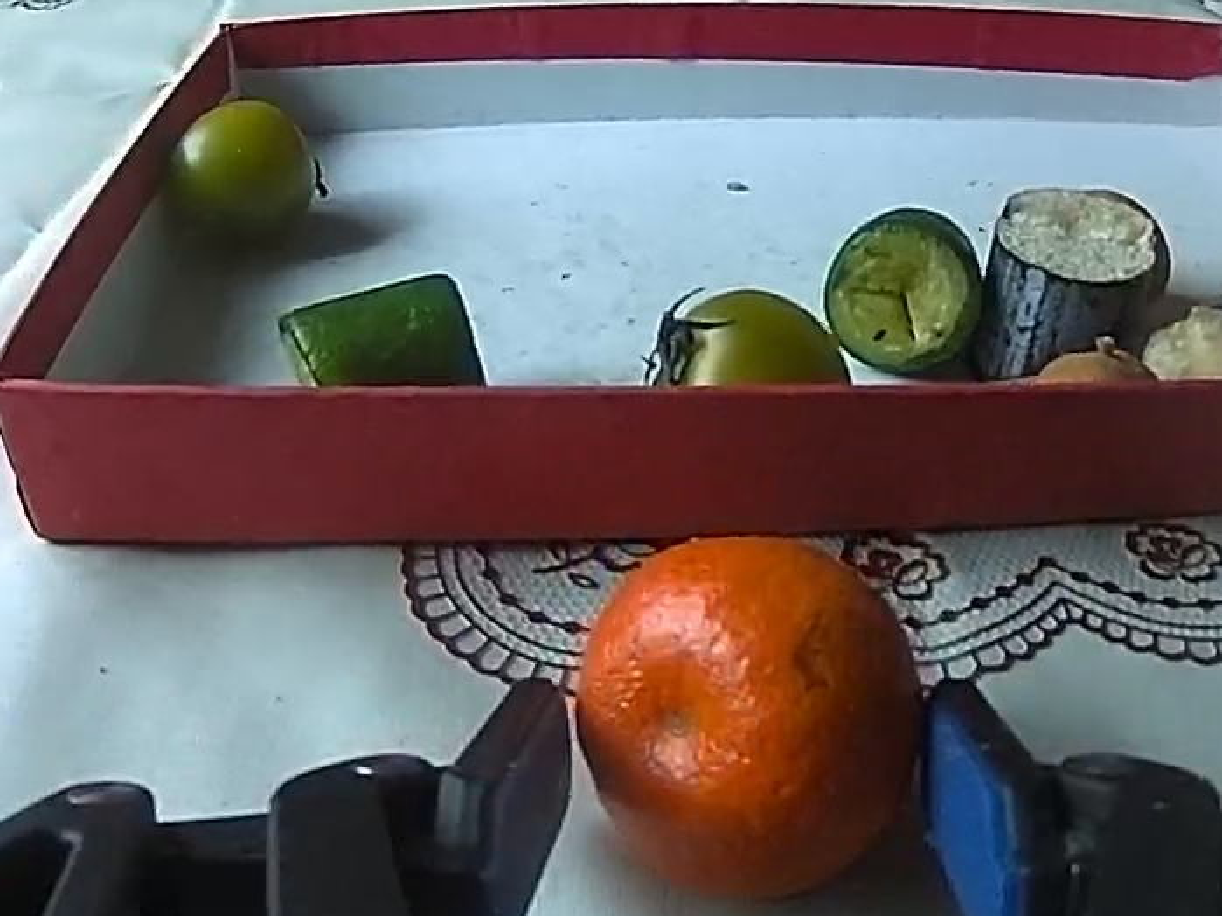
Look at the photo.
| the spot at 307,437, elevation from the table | 26 mm |
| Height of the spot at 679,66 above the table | 19 mm |
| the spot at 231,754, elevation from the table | 0 mm |
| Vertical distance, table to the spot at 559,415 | 30 mm |
